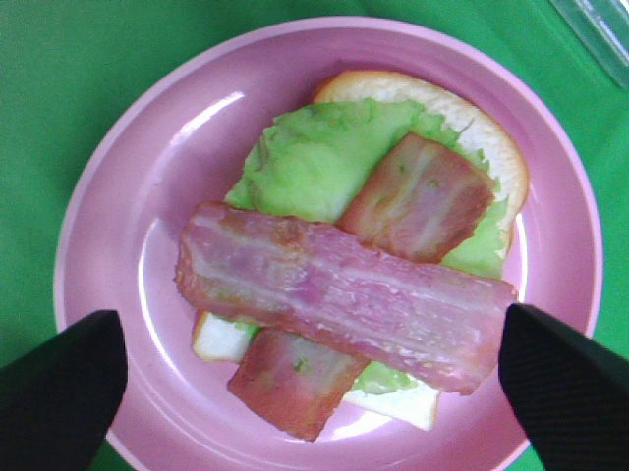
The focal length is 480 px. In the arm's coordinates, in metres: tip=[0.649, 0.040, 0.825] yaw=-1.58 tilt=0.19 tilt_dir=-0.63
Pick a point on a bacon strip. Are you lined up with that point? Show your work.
Bacon strip: pixel (287, 274)
Going straight down, the gripper lands at: (292, 266)
Gap right in the image ≈ -0.001 m
Gap up in the image ≈ -0.003 m
Image right, in the arm's axes = (cos(yaw), sin(yaw)) = (cos(-1.58), sin(-1.58)) = (-0.009, -1.000)
Image up, in the arm's axes = (-sin(yaw), cos(yaw)) = (1.000, -0.009)
Move = gap right × image right + gap up × image up = -0.001 × (-0.009, -1.000) + (-0.003) × (1.000, -0.009) = (-0.003, 0.001) m
Goal = tip + move = (0.649, 0.040) + (-0.003, 0.001) = (0.646, 0.041) m
Length of the move = √((-0.003)² + 0.001²) = 0.003 m
Lined up (within 0.02 m)? 0.003 < 0.02, so yes
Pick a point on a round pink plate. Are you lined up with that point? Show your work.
Round pink plate: pixel (173, 154)
Going straight down, the gripper lands at: (292, 266)
Gap right in the image ≈ -0.044 m
Gap up in the image ≈ 0.039 m
Image right, in the arm's axes = (cos(yaw), sin(yaw)) = (cos(-1.58), sin(-1.58)) = (-0.009, -1.000)
Image up, in the arm's axes = (-sin(yaw), cos(yaw)) = (1.000, -0.009)
Move = gap right × image right + gap up × image up = -0.044 × (-0.009, -1.000) + 0.039 × (1.000, -0.009) = (0.039, 0.044) m
Goal = tip + move = (0.649, 0.040) + (0.039, 0.044) = (0.688, 0.084) m
Length of the move = √(0.039² + 0.044²) = 0.059 m
Lined up (within 0.02 m)? 0.059 ≥ 0.02, so no
